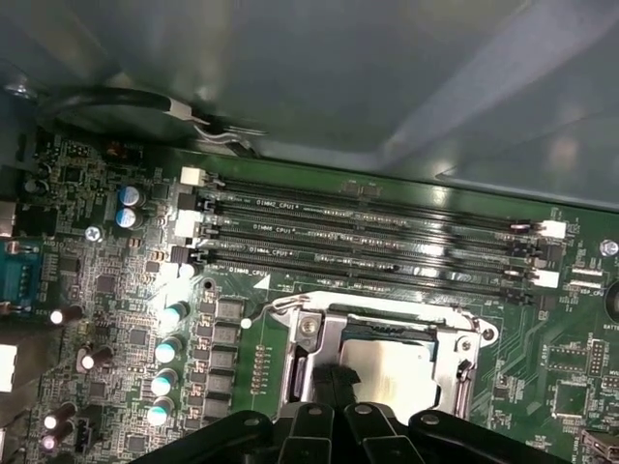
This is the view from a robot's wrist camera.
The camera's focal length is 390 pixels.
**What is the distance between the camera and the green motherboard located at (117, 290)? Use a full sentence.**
Looking through the camera, the green motherboard located at (117, 290) is about 0.162 m away.

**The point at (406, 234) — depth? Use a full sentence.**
The z-distance from the camera to the point at (406, 234) is 0.168 m.

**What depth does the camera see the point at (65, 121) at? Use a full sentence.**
From the viewpoint of this photo, the point at (65, 121) is 0.118 m away.

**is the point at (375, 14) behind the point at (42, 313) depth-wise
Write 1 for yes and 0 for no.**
0

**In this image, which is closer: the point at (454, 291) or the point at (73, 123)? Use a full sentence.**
Looking at the point at (454, 291) and the point at (73, 123), the camera sits closer to the point at (73, 123).

